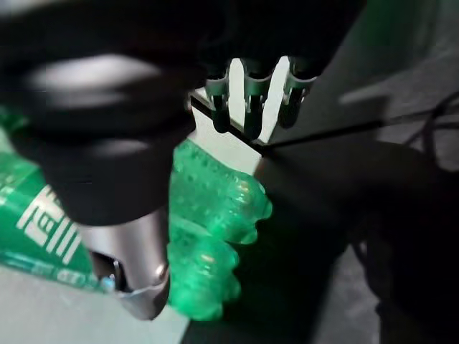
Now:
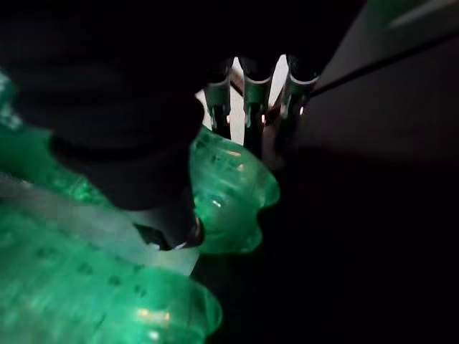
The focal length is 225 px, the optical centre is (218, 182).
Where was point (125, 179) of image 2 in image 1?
on the gripper
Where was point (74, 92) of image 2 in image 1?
on the gripper
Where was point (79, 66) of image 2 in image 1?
on the gripper
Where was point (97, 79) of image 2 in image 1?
on the gripper
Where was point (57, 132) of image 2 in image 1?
on the gripper
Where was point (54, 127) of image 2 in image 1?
on the gripper
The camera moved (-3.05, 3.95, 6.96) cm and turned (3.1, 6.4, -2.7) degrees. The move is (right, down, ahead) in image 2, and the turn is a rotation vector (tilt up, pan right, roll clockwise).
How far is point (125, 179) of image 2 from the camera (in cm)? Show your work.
Match in image 1: it moves with the camera, so can't triangulate
Depth by eye ≈ 6.1 cm
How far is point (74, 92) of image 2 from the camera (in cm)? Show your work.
Match in image 1: it moves with the camera, so can't triangulate
Depth by eye ≈ 4.3 cm
